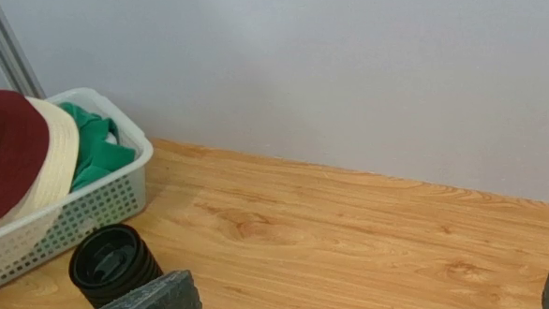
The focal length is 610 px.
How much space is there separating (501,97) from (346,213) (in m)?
0.266

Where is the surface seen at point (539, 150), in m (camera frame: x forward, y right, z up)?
(0.753, 0.347, 0.007)

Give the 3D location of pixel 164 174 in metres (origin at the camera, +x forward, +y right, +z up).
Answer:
(0.992, -0.167, -0.034)

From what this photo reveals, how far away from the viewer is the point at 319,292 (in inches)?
29.32

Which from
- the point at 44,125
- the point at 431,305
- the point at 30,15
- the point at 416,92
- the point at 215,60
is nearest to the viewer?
the point at 431,305

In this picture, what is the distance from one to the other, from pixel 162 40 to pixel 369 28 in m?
0.326

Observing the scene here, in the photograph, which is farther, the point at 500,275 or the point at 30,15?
the point at 30,15

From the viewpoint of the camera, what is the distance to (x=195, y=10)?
2.864 ft

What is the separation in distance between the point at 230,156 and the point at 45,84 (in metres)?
0.358

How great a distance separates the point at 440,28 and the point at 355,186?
0.275 metres

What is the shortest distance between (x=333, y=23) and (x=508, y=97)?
23.9 cm

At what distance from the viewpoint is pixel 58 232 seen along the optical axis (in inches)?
33.34

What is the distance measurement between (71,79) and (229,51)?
0.330 metres

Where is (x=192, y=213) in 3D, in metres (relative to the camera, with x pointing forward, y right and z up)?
(0.906, -0.114, -0.088)

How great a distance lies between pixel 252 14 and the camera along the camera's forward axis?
2.734ft

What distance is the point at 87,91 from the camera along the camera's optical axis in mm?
1013

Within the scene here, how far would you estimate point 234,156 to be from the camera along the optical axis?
3.274 feet

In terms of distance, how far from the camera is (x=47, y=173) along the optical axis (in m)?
0.820

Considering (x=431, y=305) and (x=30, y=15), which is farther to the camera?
(x=30, y=15)

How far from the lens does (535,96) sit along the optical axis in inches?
27.95

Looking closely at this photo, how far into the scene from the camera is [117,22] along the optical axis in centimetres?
95.5

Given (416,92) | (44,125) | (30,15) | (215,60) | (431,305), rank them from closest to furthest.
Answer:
(431,305) → (416,92) → (44,125) → (215,60) → (30,15)

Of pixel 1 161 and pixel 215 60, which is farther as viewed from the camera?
pixel 215 60
